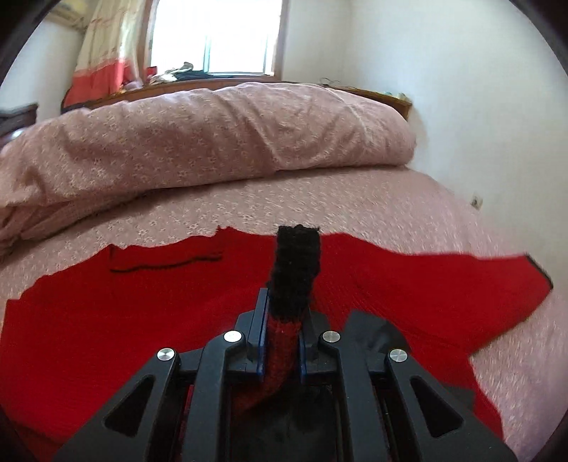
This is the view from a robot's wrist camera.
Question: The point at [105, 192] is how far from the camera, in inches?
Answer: 8.2 inches, roughly.

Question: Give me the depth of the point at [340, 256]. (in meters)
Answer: 0.229 meters, roughly.

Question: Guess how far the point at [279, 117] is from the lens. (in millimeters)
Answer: The camera is 322 millimeters from the point at [279, 117].

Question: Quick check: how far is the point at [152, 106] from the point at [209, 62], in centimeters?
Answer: ~223.4 centimeters

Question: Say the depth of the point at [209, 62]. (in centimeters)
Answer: It's about 161.0 centimeters away.

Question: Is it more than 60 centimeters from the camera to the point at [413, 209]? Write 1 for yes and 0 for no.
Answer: 0

